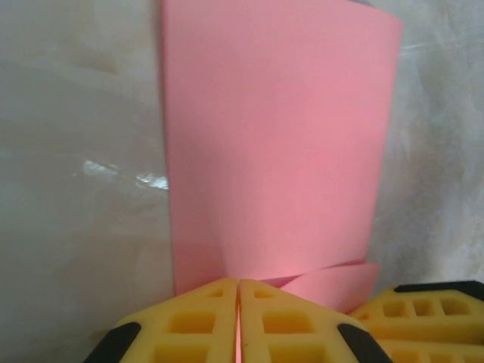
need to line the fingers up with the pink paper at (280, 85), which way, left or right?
That's right.
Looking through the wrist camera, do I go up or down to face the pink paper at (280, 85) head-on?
The gripper should go up.
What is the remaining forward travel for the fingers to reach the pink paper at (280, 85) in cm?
3.2 cm.
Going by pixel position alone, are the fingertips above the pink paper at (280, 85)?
No.
